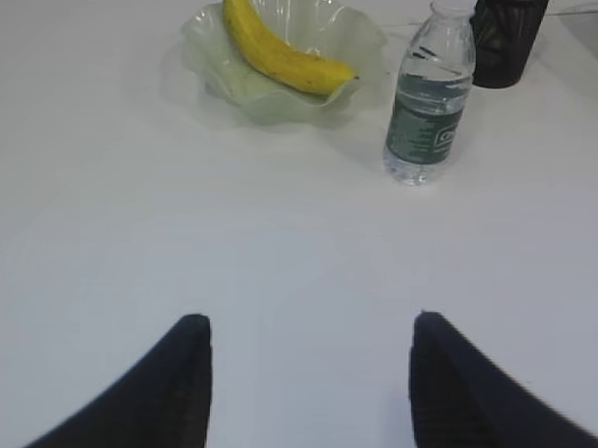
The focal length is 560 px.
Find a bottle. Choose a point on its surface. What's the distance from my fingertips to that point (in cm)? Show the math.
Where the fingertips would meet: at (312, 354), depth ≈ 12.0 cm
Bottle: at (438, 65), depth ≈ 43.6 cm
Forward = object depth − fingertip depth = 43.6 − 12.0 = 31.6 cm
Right of the fingertips ≈ 10.4 cm
Down from the fingertips ≈ -14.1 cm
Distance = √(forward² + right² + down²) = √(31.6² + 10.4² + (-14.1)²) = 36.1 cm
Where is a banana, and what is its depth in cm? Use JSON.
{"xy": [316, 75], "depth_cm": 57.4}
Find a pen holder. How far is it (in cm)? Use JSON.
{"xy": [507, 22], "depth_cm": 58.5}
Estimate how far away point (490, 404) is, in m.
0.082
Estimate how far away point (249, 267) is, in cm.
44.5
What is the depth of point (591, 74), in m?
0.671
